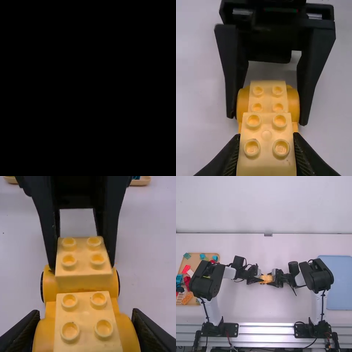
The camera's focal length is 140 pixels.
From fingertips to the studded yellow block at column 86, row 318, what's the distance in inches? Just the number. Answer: 1.0
